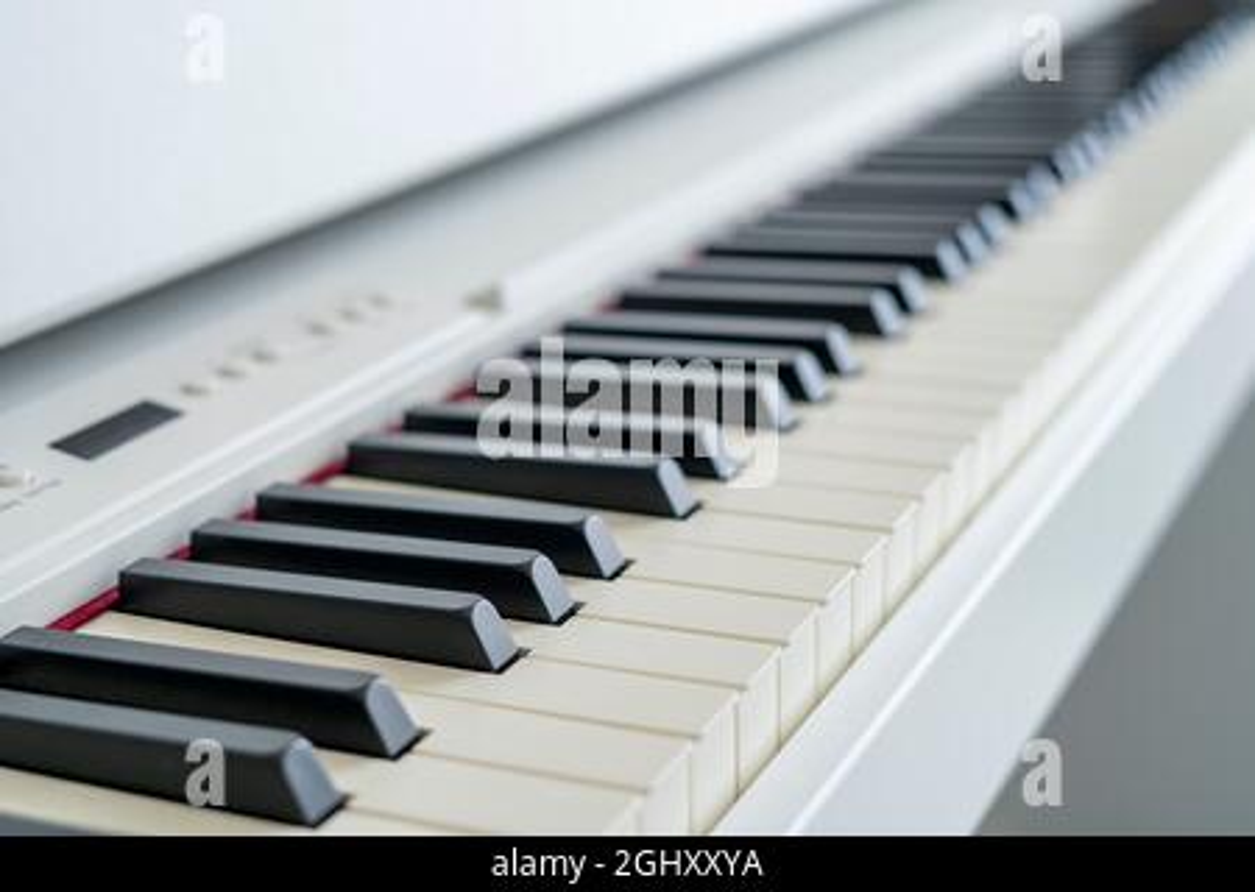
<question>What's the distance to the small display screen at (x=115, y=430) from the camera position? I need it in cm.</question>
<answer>Roughly 70.2 cm.</answer>
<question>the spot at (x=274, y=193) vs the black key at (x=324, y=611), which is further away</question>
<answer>The spot at (x=274, y=193) is the more distant one.</answer>
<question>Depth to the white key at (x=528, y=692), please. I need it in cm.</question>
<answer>It's about 60.6 cm away.</answer>
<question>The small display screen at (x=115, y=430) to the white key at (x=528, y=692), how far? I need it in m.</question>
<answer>It comes to 0.148 m.</answer>
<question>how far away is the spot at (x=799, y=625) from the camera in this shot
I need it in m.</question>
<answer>Roughly 0.634 m from the viewpoint.</answer>
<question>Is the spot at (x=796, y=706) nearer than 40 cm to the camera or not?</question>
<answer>no</answer>
